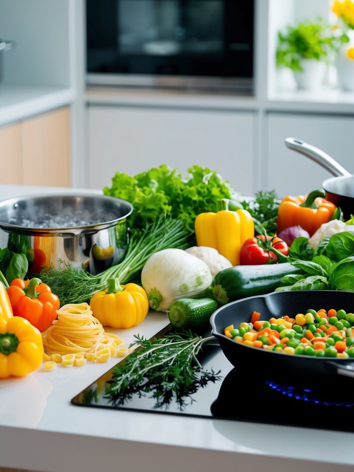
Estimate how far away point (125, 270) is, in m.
1.35
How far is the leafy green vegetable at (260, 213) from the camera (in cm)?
165.3
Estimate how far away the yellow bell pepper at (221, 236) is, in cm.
145.8
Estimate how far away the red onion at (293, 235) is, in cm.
149.4
